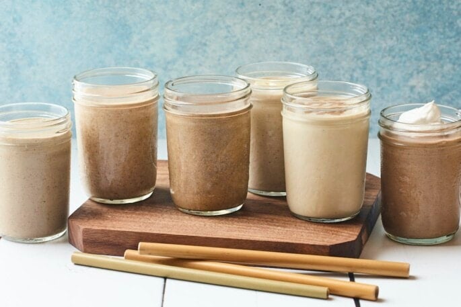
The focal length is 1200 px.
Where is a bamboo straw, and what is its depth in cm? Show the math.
Position in the image: (277, 260)
Edge pixels: (138, 248), (408, 270)
Size in the image = sqrt((408 - 138)^2 + (270 - 248)^2) = 271 px
Physical size ≈ 19.9 cm
Depth = focal length * physical size / size in the image = 1200 * 19.9 / 271 = 88.1 cm
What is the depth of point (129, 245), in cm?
92.0
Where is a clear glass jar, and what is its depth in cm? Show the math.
Position in the image: (325, 149)
Edge pixels: (325, 220), (326, 80)
Size in the image = sqrt((326 - 325)^2 + (220 - 80)^2) = 140 px
Physical size ≈ 10.7 cm
Depth = focal length * physical size / size in the image = 1200 * 10.7 / 140 = 91.7 cm
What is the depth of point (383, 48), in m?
1.22
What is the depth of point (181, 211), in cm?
96.0
